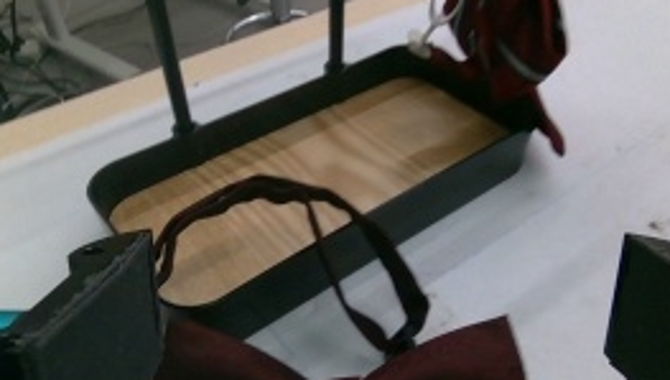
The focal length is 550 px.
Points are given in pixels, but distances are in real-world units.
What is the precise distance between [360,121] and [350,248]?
10.1 cm

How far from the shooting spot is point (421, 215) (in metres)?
0.245

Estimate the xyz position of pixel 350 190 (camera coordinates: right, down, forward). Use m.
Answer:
(0.007, 0.000, 0.262)

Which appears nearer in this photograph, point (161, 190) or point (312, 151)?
point (161, 190)

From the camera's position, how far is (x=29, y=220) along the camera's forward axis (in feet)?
0.861

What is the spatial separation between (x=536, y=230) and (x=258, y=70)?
0.205 m

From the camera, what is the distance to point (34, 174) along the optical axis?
288mm

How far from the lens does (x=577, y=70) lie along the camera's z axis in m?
0.358

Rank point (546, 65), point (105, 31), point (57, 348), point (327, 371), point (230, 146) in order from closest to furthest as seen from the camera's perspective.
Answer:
point (57, 348), point (327, 371), point (546, 65), point (230, 146), point (105, 31)

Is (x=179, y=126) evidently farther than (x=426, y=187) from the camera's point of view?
Yes

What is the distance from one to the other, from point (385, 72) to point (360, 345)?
6.80 inches

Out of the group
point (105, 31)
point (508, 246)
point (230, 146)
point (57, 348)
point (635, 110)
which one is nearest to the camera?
point (57, 348)

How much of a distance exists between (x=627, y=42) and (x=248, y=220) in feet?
0.975

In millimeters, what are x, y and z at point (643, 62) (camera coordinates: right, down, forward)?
(198, -82, 363)

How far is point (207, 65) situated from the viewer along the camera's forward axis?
0.408 m

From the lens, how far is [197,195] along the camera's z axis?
26.1cm

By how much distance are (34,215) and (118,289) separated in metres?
0.219

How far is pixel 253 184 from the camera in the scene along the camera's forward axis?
0.195 m

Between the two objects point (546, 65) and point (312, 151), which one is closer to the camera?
point (546, 65)

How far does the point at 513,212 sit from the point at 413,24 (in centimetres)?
20.0

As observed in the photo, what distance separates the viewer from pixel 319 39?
1.305 feet

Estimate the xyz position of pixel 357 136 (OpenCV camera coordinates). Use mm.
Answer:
(12, -28, 293)

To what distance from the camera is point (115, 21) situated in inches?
74.43
